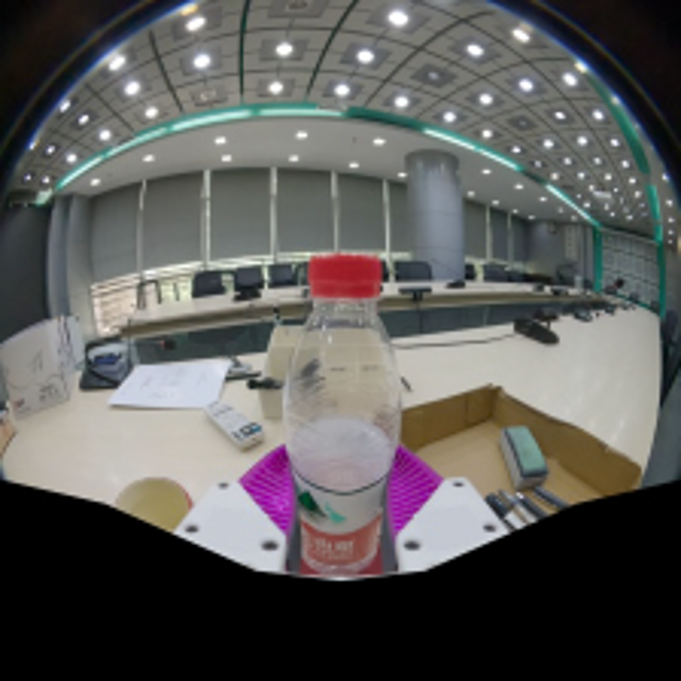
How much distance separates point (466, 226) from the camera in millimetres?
6335

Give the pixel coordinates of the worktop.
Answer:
(92,457)

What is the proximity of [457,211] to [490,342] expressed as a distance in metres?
3.907

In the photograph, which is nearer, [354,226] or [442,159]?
[442,159]

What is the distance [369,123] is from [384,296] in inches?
110.69

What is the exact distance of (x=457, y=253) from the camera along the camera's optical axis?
3.934 meters

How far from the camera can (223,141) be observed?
2745 millimetres

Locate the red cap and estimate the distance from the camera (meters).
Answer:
[345, 278], 0.093 meters

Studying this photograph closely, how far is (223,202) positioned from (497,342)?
5065mm

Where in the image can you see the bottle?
(338,411)

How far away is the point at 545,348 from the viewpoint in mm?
697

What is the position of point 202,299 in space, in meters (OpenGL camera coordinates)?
(-1.338, 0.378, -2.272)

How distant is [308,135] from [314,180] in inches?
69.47

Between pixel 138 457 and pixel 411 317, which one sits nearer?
pixel 138 457

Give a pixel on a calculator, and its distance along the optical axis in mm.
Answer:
[235,427], 358 mm

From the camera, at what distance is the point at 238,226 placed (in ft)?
14.546

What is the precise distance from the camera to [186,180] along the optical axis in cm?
366.6

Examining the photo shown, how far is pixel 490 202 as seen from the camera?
6064mm

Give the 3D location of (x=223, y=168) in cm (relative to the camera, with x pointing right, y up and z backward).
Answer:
(-225.6, 323.7, -388.7)

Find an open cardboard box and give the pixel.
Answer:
(503, 427)

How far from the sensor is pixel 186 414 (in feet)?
1.380

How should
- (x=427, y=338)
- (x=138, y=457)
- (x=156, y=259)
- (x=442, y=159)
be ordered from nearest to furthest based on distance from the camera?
(x=138, y=457) < (x=427, y=338) < (x=442, y=159) < (x=156, y=259)
